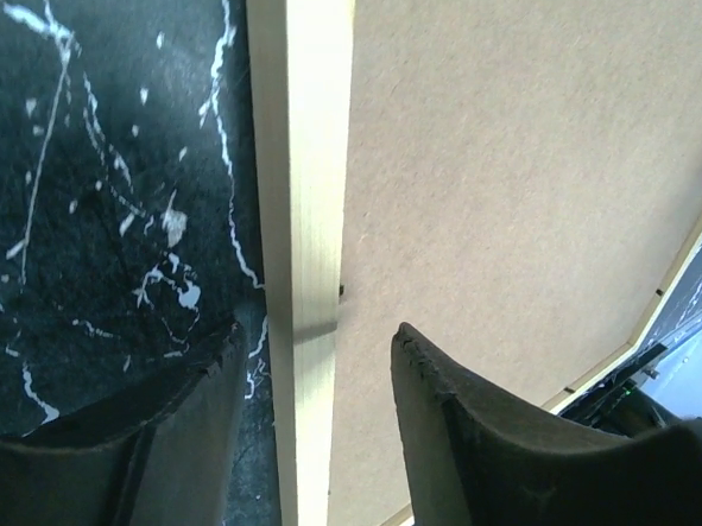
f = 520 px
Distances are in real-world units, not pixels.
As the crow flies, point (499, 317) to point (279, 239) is 14.6cm.
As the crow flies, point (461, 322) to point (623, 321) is 22.3cm.
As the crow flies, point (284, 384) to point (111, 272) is 7.1cm.
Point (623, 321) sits 38.2cm from the camera.
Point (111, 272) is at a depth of 11.2cm.
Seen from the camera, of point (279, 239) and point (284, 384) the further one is point (284, 384).
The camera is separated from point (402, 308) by 18.4cm.
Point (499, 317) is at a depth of 24.1cm.
